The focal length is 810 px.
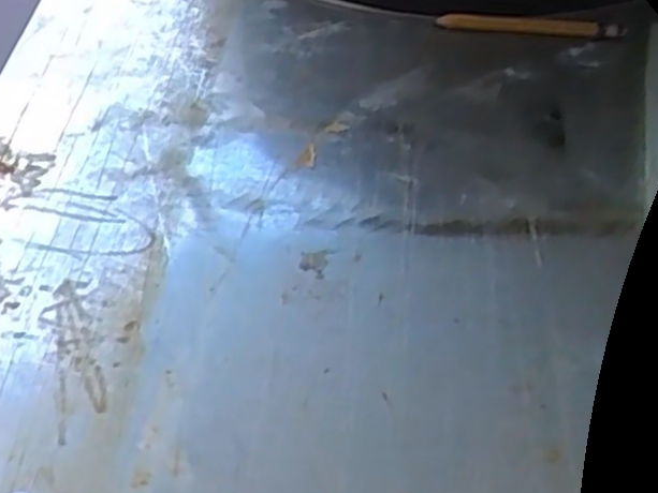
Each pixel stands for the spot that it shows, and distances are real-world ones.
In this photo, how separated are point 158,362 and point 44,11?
0.269 m

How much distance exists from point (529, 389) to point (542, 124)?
0.489 feet

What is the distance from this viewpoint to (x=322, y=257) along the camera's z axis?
0.345 meters

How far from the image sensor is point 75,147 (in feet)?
1.308

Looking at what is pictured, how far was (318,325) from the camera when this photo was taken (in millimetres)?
321

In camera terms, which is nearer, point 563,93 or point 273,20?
point 563,93

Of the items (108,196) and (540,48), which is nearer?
(108,196)

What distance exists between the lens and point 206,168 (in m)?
0.384

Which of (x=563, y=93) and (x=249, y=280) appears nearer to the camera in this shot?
(x=249, y=280)

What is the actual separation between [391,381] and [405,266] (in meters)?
0.056

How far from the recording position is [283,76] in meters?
0.430

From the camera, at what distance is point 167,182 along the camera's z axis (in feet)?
1.242

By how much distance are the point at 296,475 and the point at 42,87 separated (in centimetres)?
27.3

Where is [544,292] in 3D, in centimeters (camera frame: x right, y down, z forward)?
(8.6, 1.8, 32.7)

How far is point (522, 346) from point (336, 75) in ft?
0.611

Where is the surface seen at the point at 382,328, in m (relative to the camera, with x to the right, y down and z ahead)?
(0.021, 0.032, 0.321)

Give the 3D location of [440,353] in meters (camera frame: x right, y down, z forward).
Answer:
(0.043, 0.041, 0.313)

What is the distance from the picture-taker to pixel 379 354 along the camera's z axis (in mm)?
312

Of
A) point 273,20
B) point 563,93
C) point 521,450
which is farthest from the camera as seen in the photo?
point 273,20

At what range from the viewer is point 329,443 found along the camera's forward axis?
0.288 m

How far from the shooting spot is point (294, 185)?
1.225 feet

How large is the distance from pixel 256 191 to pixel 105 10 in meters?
0.182

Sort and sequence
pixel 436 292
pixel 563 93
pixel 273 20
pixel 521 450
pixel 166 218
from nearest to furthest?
pixel 521 450
pixel 436 292
pixel 166 218
pixel 563 93
pixel 273 20
